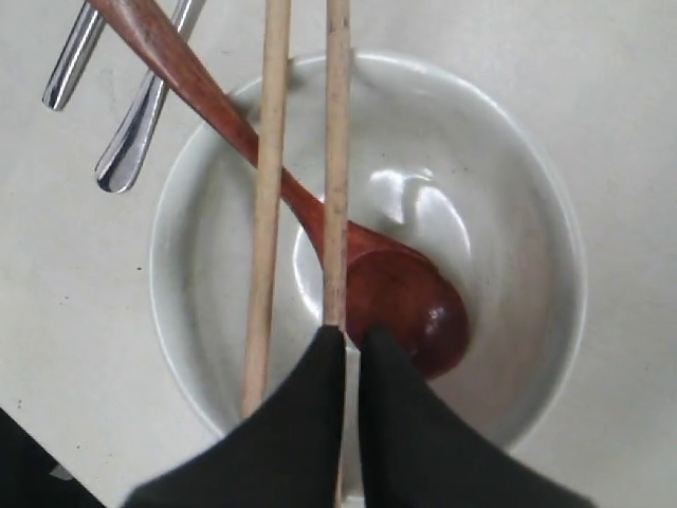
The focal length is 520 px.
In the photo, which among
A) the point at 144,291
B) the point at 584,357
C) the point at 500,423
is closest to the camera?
the point at 500,423

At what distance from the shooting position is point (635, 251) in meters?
0.17

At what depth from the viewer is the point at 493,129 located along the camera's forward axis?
0.14 m

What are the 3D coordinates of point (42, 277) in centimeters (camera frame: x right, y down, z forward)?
(-14.3, 2.2, 25.6)

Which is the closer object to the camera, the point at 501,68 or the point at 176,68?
the point at 176,68

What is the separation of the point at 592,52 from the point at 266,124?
111mm

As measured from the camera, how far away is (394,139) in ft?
0.59

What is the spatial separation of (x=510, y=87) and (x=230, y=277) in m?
0.12

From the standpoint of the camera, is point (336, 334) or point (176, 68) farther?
point (176, 68)

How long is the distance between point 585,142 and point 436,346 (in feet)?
0.28

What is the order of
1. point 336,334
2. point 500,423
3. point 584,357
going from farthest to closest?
point 584,357 > point 500,423 > point 336,334

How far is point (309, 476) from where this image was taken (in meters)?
0.06

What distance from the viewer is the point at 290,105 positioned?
0.531 feet

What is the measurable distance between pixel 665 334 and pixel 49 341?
26.3 centimetres

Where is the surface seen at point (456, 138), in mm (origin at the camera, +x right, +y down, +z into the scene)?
(36, -28, 157)

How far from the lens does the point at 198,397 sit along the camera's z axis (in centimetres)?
16.6

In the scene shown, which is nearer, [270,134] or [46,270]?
[270,134]

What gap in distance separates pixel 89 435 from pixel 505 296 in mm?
206

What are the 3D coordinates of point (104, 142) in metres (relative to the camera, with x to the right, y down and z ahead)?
(-0.107, -0.041, 0.240)

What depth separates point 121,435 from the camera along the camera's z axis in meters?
0.25

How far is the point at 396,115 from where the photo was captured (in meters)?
0.16

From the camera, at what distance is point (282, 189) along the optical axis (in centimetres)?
16.1
